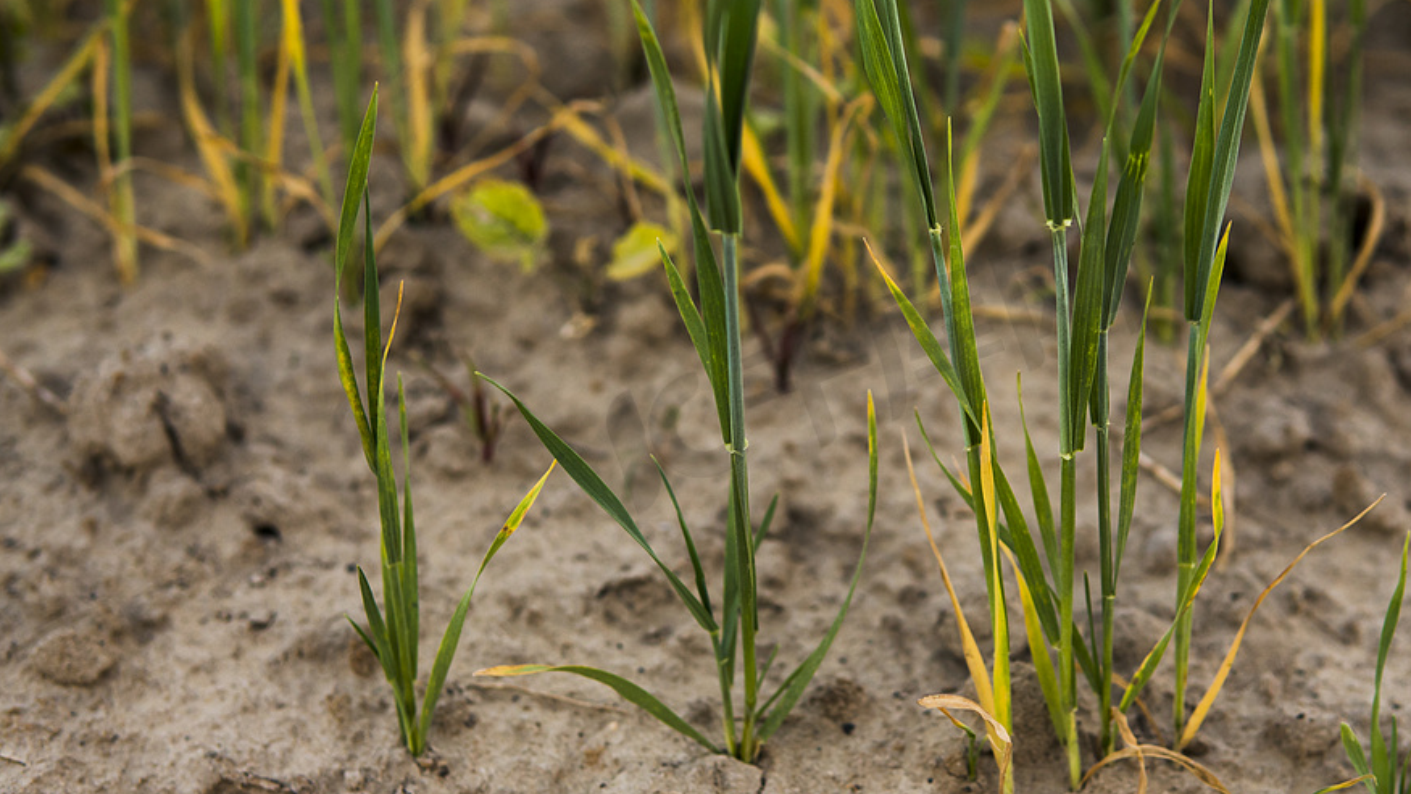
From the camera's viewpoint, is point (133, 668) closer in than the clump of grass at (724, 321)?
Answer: nope
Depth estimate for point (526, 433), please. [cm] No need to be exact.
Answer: 78 centimetres
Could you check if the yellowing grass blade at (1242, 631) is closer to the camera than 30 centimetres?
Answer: nope
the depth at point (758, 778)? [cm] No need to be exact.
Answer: 64 centimetres
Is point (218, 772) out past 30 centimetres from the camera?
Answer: yep
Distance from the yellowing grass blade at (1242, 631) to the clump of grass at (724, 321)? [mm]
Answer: 207 millimetres
